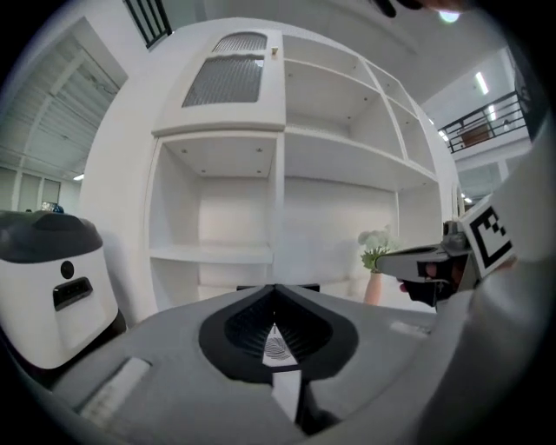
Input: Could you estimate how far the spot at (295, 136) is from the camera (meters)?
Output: That's 0.257 m.
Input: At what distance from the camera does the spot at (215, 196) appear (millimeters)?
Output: That's 464 mm.
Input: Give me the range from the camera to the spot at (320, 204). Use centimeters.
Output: Close to 51.7 cm.
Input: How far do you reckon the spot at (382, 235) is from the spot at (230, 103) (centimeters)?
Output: Roughly 55.9 cm.
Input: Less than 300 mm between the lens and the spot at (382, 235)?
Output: No.
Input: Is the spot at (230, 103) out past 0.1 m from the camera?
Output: Yes.
